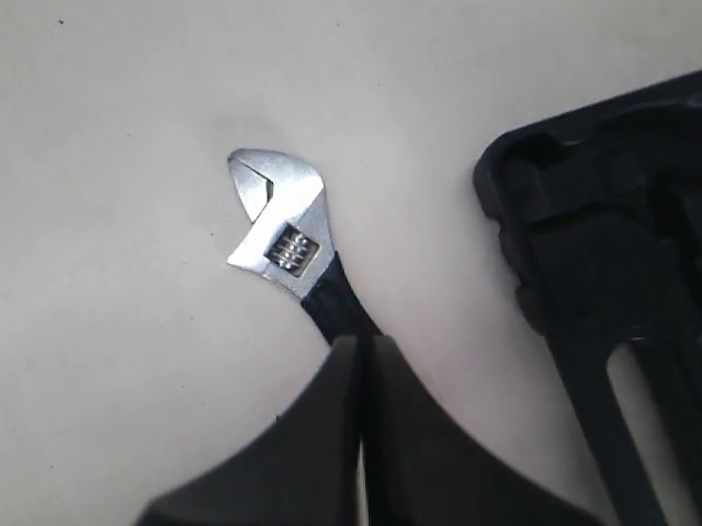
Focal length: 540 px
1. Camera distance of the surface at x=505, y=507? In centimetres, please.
5.7 cm.
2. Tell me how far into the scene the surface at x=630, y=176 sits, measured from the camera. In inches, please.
8.5 in.
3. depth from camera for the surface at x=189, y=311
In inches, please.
8.5 in.
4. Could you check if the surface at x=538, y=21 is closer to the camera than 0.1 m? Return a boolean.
False
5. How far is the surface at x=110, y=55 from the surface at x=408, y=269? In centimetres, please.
15.2 cm.
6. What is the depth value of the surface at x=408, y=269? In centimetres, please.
22.5 cm.
